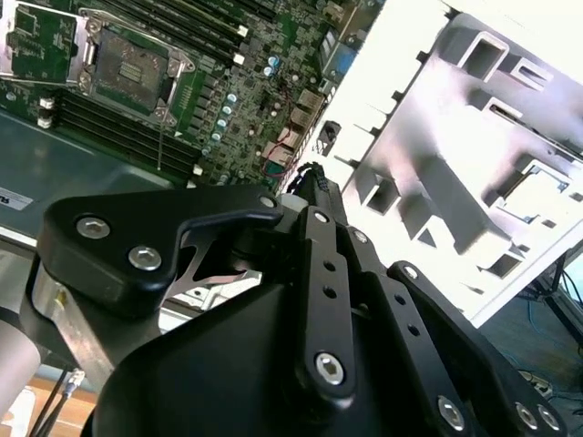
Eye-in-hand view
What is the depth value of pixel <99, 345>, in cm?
6.8
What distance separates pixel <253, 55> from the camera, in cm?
31.2
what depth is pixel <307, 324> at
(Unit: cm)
7.3
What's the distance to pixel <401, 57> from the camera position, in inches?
12.9
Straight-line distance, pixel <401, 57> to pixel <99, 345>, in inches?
13.3
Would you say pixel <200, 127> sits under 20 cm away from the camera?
no
